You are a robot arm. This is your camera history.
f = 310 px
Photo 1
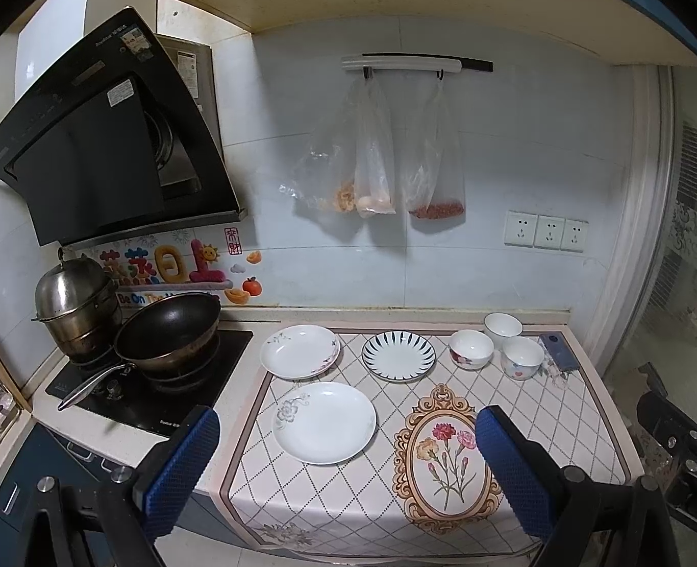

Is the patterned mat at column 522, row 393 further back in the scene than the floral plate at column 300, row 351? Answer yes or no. no
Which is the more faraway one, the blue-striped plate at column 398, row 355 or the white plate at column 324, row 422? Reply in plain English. Comparing the blue-striped plate at column 398, row 355 with the white plate at column 324, row 422, the object at greater depth is the blue-striped plate.
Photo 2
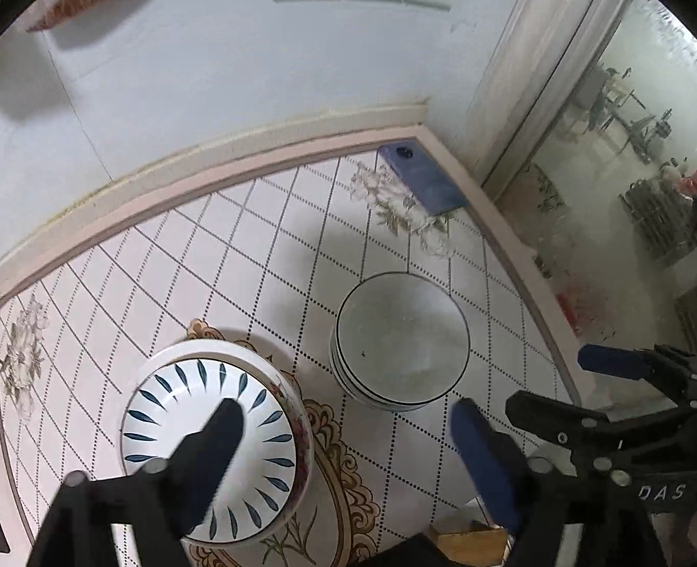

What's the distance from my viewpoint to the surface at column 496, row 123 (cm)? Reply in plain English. Judging by eye, the surface at column 496, row 123 is 43.5 centimetres from the camera.
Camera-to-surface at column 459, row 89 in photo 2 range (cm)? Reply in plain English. The distance between the camera and the surface at column 459, row 89 in photo 2 comes out to 47.3 centimetres.
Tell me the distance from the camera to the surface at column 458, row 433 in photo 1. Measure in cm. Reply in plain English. The depth of the surface at column 458, row 433 in photo 1 is 54.8 centimetres.
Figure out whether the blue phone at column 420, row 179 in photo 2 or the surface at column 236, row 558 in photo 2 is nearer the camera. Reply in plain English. Measured from the camera, the closer of the surface at column 236, row 558 in photo 2 and the blue phone at column 420, row 179 in photo 2 is the surface at column 236, row 558 in photo 2.
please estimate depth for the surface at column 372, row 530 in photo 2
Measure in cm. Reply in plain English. The camera is separated from the surface at column 372, row 530 in photo 2 by 24.7 centimetres.
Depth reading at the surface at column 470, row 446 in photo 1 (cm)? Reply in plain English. The surface at column 470, row 446 in photo 1 sits 51.6 centimetres from the camera.
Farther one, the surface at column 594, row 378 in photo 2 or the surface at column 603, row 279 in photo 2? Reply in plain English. As for the surface at column 594, row 378 in photo 2 and the surface at column 603, row 279 in photo 2, the farther away is the surface at column 603, row 279 in photo 2.
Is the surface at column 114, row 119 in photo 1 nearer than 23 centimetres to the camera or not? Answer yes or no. no
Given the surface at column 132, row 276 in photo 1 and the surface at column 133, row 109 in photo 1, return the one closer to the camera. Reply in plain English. Of the surface at column 132, row 276 in photo 1 and the surface at column 133, row 109 in photo 1, the camera is closer to the surface at column 133, row 109 in photo 1.
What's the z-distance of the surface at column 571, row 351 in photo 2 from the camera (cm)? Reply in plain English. The surface at column 571, row 351 in photo 2 is at a depth of 36.9 centimetres.
